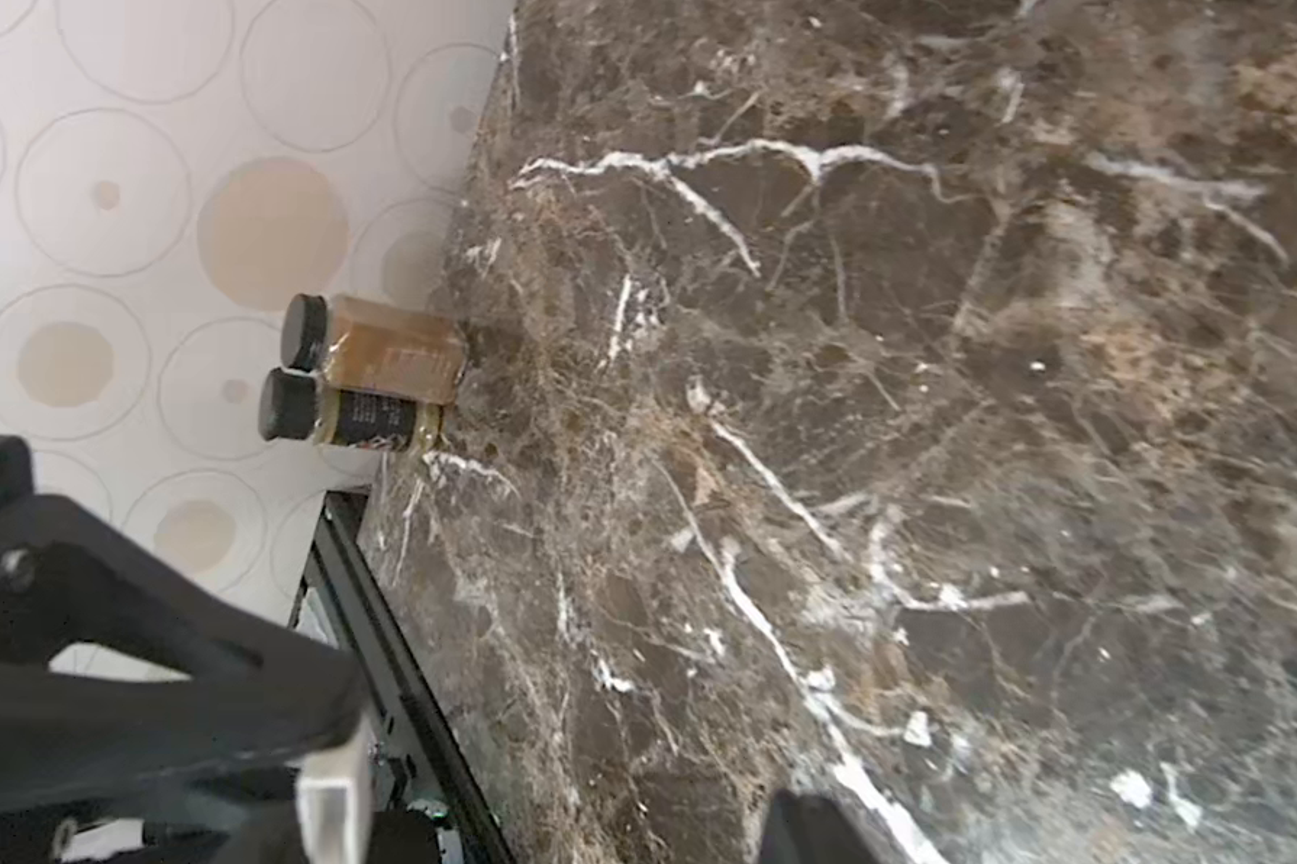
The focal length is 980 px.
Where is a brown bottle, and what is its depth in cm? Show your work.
Position in the image: (373, 347)
Endpoints: (283, 329), (462, 365)
Size in pixels = √((462 - 283)² + (365 - 329)²) = 183 px
Real size ≈ 11.0 cm
Distance = focal length × real size / size in pixels = 980 × 11.0 / 183 = 58.9 cm
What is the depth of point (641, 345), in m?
0.454
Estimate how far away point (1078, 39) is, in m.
0.296
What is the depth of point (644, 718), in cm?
40.6
